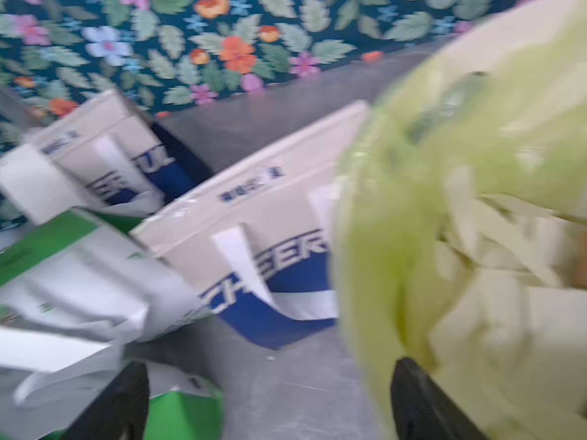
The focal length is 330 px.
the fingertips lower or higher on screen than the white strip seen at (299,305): lower
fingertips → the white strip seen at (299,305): 24.8 cm
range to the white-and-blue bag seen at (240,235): 27.0 cm
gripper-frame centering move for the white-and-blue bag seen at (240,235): left: 1.8 cm, down: 6.5 cm
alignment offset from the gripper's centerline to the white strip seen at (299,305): right: 3.7 cm, down: 15.9 cm
